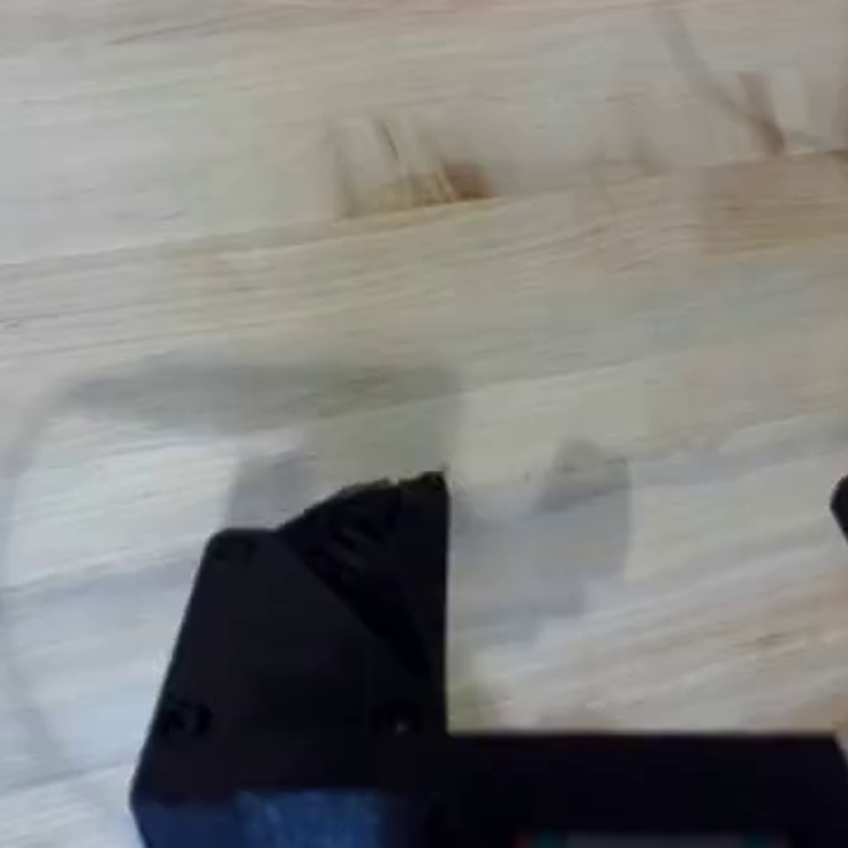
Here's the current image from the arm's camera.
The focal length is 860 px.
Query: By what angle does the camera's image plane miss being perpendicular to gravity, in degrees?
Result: 10
